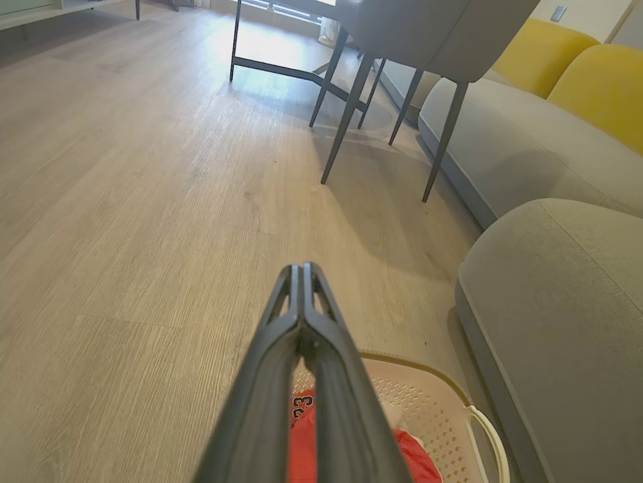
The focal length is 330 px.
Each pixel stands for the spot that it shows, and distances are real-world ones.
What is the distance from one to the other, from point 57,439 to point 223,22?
3.24 metres

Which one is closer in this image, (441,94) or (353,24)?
(353,24)

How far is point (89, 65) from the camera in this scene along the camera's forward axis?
1390 millimetres

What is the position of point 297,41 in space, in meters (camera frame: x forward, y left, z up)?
(2.736, 0.206, 1.735)

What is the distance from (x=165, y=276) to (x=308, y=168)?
0.66 meters

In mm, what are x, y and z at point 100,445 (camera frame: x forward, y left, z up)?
(426, 298, -275)

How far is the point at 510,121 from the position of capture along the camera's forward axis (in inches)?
42.56

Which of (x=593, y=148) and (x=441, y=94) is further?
(x=441, y=94)

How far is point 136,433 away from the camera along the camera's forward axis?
449mm

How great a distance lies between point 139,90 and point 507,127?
142.7cm

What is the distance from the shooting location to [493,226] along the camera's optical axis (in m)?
0.67

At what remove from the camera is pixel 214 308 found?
649 mm

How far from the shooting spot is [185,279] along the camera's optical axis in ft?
2.24

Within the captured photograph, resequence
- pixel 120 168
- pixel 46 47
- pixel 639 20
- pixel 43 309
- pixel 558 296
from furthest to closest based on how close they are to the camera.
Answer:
1. pixel 639 20
2. pixel 46 47
3. pixel 120 168
4. pixel 43 309
5. pixel 558 296

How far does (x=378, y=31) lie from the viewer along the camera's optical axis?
2.815ft

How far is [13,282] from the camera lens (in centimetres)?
57.6

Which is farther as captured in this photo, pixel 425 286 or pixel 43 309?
pixel 425 286

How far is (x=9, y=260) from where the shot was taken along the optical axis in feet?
1.99

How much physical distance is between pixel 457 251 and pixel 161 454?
89.3 cm

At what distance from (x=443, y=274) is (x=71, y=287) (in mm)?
872

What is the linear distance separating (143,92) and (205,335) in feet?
3.94

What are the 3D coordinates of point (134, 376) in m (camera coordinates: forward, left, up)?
(0.509, 0.297, -0.214)

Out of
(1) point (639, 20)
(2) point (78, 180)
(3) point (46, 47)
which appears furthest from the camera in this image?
(1) point (639, 20)
